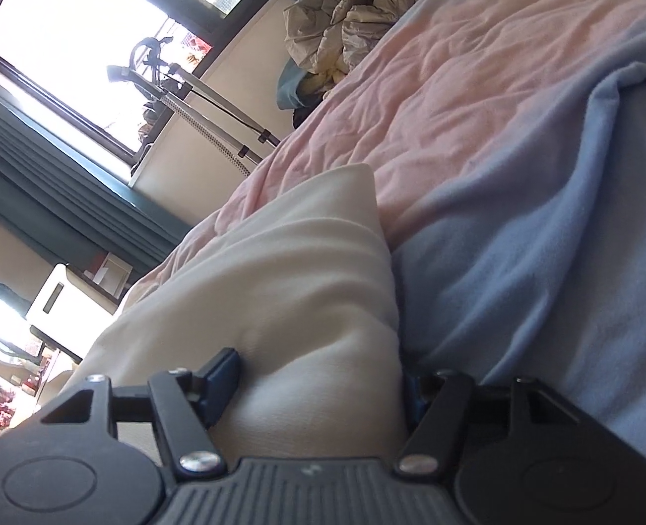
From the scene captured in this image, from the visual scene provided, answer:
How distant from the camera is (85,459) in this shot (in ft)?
0.159

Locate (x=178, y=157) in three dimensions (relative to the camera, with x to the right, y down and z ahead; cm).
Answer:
(-67.0, -49.4, 158.9)

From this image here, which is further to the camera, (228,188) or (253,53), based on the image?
(228,188)

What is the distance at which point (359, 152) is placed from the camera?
0.301 m

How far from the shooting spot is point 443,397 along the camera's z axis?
0.259 ft

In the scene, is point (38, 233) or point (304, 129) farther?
point (38, 233)

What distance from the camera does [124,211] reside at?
5.307 feet

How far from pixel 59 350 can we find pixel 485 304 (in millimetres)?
1426

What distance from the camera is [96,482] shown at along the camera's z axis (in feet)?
0.145

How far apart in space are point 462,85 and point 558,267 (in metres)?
0.182

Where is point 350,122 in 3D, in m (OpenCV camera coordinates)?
(0.027, -0.134, 0.338)

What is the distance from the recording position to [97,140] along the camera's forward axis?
1623 millimetres

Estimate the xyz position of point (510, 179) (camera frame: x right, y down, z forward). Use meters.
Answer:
(0.085, -0.038, 0.150)

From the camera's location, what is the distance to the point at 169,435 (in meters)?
0.062

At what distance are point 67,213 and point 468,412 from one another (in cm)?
205.5

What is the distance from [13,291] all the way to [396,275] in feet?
6.865

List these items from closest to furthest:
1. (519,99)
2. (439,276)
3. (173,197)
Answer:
(439,276), (519,99), (173,197)

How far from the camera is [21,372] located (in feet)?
3.924

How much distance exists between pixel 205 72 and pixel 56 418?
1682 millimetres

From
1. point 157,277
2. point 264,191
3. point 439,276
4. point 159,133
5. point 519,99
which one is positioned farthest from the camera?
point 159,133

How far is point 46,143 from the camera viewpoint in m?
1.359

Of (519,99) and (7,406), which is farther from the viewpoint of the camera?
(7,406)

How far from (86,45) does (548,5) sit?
2001 millimetres
